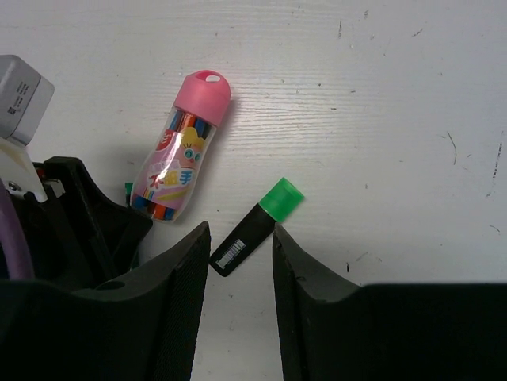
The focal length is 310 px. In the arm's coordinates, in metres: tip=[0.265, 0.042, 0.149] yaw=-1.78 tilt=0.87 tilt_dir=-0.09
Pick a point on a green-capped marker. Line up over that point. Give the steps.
Green-capped marker: pixel (283, 198)
Going straight down, the gripper lands at: (267, 211)
Offset right in the picture ≈ 0.014 m
Offset up in the picture ≈ 0.011 m
Picture right, in the arm's axes = (cos(yaw), sin(yaw)) = (cos(-1.78), sin(-1.78)) = (-0.208, -0.978)
Picture up, in the arm's axes = (-sin(yaw), cos(yaw)) = (0.978, -0.208)
Move = offset right * picture right + offset up * picture up = 0.014 * (-0.208, -0.978) + 0.011 * (0.978, -0.208) = (0.008, -0.016) m
Goal = tip + move = (0.265, 0.042) + (0.008, -0.016) = (0.273, 0.026) m
Length of the move = sqrt(0.008^2 + (-0.016)^2) = 0.018 m
Lined up already (within 0.02 m)? 0.018 < 0.02, so yes
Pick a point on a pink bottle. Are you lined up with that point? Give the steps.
Pink bottle: pixel (162, 188)
Going straight down, the gripper lands at: (267, 211)
Offset right in the picture ≈ -0.084 m
Offset up in the picture ≈ 0.019 m
Picture right, in the arm's axes = (cos(yaw), sin(yaw)) = (cos(-1.78), sin(-1.78)) = (-0.208, -0.978)
Picture up, in the arm's axes = (-sin(yaw), cos(yaw)) = (0.978, -0.208)
Move = offset right * picture right + offset up * picture up = -0.084 * (-0.208, -0.978) + 0.019 * (0.978, -0.208) = (0.036, 0.078) m
Goal = tip + move = (0.265, 0.042) + (0.036, 0.078) = (0.301, 0.120) m
Length of the move = sqrt(0.036^2 + 0.078^2) = 0.086 m
Lined up (within 0.02 m)? 0.086 >= 0.02, so no
